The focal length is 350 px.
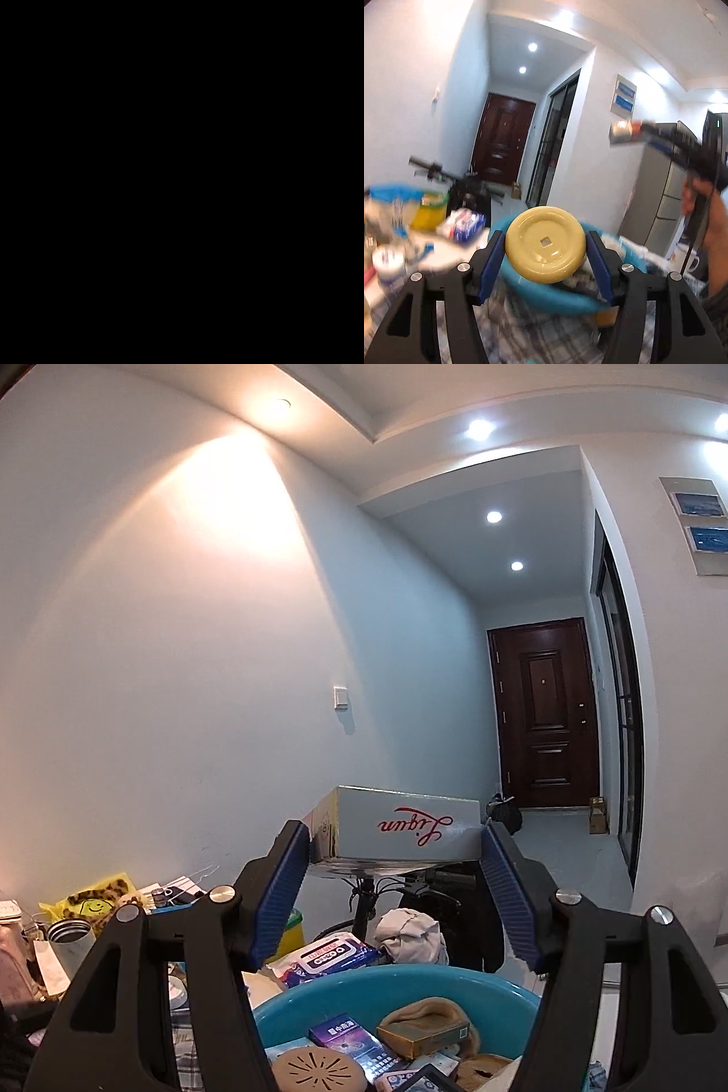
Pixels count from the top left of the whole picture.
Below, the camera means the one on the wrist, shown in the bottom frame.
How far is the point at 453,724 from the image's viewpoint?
2.58m

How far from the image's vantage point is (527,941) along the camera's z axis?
0.06m

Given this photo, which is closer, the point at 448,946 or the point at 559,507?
the point at 448,946

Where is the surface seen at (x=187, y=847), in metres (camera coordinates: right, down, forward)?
(-0.485, 0.315, 0.808)

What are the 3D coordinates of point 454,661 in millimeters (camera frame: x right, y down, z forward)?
(738, -547, 2720)

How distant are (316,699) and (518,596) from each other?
3144 millimetres

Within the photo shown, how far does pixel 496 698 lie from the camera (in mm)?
3833

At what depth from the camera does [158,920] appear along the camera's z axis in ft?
0.21

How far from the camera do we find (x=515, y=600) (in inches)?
139.62

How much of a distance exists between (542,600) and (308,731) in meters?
3.47

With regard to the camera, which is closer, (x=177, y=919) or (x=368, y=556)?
(x=177, y=919)

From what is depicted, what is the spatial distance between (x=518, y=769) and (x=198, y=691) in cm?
365.2

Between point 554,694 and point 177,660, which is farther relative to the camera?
point 554,694

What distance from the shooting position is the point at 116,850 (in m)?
0.63

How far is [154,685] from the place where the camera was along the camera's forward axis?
0.78m

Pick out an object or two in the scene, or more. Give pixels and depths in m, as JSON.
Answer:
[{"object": "teal plastic basin", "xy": [303, 1014], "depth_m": 0.296}, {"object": "rectangular cardboard box", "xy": [402, 827], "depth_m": 0.099}]

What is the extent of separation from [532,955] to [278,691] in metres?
1.16

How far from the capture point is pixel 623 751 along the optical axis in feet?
7.34
